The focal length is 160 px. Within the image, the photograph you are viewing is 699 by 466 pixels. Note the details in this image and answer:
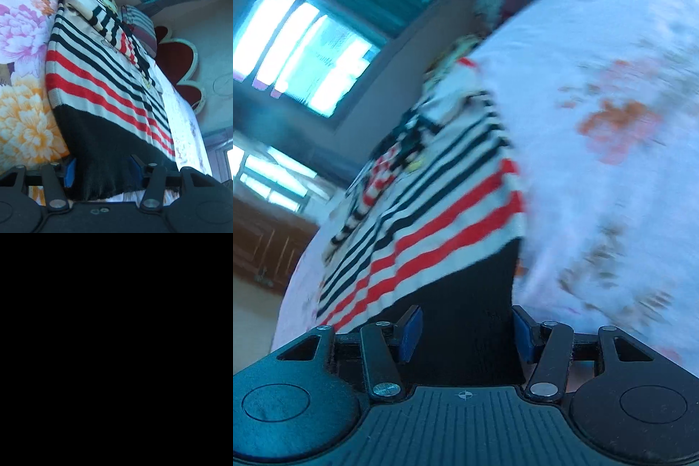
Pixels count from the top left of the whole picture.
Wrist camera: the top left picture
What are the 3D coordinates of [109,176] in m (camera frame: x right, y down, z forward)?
(-0.007, 0.068, 0.170)

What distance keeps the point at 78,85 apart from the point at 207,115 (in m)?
1.533

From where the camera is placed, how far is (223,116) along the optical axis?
4.251 feet

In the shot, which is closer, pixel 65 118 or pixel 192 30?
pixel 65 118

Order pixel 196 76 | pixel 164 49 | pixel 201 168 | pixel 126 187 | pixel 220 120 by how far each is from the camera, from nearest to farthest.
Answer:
pixel 126 187
pixel 201 168
pixel 220 120
pixel 196 76
pixel 164 49

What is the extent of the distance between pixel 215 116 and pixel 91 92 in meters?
1.516

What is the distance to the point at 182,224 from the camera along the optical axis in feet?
0.152

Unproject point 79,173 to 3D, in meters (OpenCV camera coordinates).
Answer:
(-0.034, 0.053, 0.138)

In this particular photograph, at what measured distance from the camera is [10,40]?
0.121 metres

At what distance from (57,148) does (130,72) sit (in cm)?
29.2

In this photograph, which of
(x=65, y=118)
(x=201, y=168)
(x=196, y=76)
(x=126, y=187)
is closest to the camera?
(x=65, y=118)

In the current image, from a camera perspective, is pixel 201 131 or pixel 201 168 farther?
pixel 201 131

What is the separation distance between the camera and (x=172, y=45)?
1.774m

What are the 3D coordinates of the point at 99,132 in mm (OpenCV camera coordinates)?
(-20, 19, 187)

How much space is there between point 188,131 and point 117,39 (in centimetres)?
72.6

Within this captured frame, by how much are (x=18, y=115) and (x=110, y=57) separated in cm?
24.0

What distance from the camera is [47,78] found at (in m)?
0.148

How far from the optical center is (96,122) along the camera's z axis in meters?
0.191

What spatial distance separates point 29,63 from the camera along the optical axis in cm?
13.7

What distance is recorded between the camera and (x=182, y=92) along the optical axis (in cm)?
155.1

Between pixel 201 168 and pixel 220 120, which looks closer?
pixel 201 168

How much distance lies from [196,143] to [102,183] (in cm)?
97.0

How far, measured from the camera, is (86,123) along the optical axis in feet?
0.567
